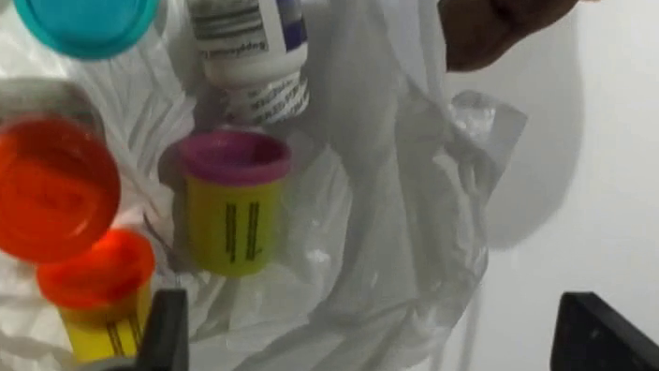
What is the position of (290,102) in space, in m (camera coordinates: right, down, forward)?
(-0.017, -0.035, 0.296)

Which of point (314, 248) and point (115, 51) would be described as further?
point (314, 248)

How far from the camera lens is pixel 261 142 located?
0.993ft

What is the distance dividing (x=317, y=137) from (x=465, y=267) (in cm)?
8.7

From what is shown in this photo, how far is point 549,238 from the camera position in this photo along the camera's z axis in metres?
0.446

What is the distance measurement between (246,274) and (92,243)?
0.123 meters

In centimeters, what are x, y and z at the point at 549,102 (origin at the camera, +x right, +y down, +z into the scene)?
(12.3, -4.7, 41.3)

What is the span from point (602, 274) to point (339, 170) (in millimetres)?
241

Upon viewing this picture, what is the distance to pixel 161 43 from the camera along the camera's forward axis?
289 millimetres

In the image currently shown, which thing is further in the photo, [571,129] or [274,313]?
[571,129]

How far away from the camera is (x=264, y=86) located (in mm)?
285

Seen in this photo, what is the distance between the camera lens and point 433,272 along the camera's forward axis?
308 millimetres

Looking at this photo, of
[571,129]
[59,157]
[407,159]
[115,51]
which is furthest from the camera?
[571,129]

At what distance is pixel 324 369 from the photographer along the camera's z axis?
0.344m

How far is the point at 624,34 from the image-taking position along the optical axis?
0.422 meters

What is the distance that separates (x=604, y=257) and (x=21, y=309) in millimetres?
364

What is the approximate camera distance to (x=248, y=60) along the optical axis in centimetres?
27.5

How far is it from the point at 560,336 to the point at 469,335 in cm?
28.4

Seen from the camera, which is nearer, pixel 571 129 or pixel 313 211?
pixel 313 211

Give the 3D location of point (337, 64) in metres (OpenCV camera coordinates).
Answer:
(0.003, -0.051, 0.294)

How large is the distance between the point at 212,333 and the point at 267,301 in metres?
0.032

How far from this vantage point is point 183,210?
0.313 m

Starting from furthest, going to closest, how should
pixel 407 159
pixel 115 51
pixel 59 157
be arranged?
1. pixel 407 159
2. pixel 115 51
3. pixel 59 157
